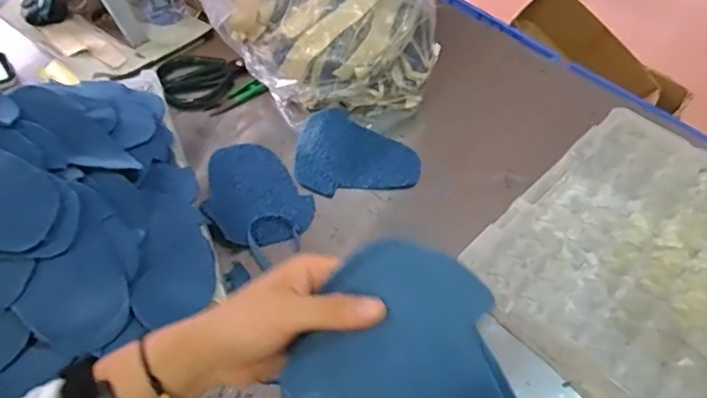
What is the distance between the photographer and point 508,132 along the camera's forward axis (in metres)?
0.888

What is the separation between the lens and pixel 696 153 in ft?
2.443

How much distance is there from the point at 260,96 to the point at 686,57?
2233 millimetres

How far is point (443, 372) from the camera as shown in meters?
0.294

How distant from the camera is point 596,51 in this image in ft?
6.727

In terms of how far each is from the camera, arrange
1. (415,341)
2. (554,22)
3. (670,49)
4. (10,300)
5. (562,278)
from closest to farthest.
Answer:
1. (415,341)
2. (10,300)
3. (562,278)
4. (554,22)
5. (670,49)

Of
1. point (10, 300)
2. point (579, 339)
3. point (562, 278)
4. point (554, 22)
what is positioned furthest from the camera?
point (554, 22)

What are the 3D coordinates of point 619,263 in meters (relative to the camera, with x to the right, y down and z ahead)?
(0.294, 0.071, 0.623)

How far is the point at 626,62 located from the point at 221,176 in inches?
72.44

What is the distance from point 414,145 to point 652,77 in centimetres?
162.4

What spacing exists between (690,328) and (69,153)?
2.103ft

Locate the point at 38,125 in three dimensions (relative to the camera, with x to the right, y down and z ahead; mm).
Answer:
(-308, -72, 551)

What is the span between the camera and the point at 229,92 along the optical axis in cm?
80.9

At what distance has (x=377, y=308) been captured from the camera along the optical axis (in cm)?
31.4

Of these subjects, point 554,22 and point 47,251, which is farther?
point 554,22

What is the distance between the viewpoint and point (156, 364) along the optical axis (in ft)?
1.085

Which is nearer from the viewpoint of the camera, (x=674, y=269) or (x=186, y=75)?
(x=674, y=269)

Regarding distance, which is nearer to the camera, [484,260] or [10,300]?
[10,300]

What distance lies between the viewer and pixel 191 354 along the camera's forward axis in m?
0.332

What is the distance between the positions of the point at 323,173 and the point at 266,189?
7.3cm

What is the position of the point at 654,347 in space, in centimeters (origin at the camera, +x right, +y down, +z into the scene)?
(29.8, 14.7, 55.9)

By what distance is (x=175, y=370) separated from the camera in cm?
33.1
